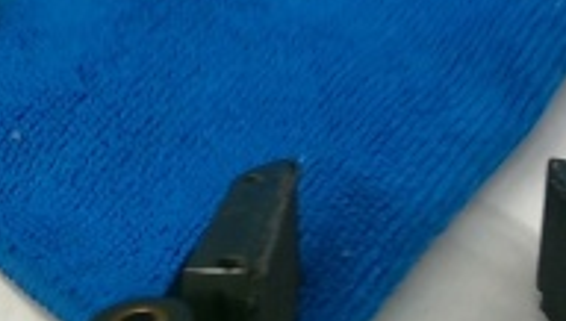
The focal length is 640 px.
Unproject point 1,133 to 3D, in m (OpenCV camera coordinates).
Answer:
(-0.057, -0.005, 0.139)

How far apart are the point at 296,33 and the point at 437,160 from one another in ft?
0.153

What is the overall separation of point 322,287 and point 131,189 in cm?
4.3

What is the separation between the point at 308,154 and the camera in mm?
113

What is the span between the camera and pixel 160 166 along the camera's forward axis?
4.83 inches

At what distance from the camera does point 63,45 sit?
15.4cm

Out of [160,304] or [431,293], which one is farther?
[431,293]

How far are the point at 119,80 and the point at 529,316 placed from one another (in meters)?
0.095

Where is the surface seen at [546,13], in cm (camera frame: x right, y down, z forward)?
(4.9, -2.7, 11.3)

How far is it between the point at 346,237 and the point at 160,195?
0.037 meters

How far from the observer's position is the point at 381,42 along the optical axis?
0.124 m

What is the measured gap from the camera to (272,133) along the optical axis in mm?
119

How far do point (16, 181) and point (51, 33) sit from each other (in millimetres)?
44

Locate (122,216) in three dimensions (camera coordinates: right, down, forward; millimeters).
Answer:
(-28, 10, 118)

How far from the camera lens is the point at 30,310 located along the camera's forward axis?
134 millimetres

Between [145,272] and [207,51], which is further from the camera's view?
[207,51]

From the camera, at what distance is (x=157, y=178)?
0.121m

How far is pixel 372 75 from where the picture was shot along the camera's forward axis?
12.0 centimetres

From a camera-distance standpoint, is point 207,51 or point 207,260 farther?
point 207,51

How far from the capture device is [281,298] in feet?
0.261

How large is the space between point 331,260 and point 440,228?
1.9 cm

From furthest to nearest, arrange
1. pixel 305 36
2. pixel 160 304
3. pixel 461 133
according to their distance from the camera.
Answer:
pixel 305 36 > pixel 461 133 > pixel 160 304

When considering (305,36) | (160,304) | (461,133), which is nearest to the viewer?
(160,304)
